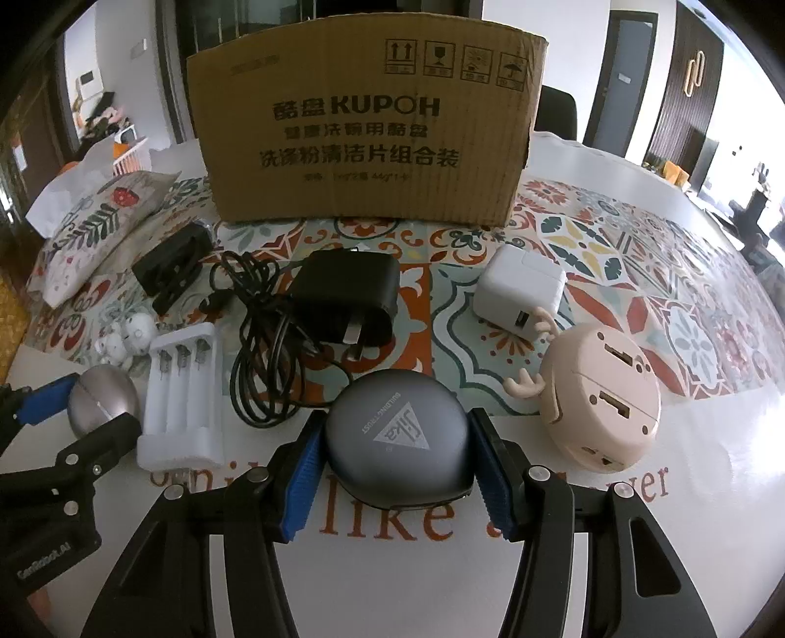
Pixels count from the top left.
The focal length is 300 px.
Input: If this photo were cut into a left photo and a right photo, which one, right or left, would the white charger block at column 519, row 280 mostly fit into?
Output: right
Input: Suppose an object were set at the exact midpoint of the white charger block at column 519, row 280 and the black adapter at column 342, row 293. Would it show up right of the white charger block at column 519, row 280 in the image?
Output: no
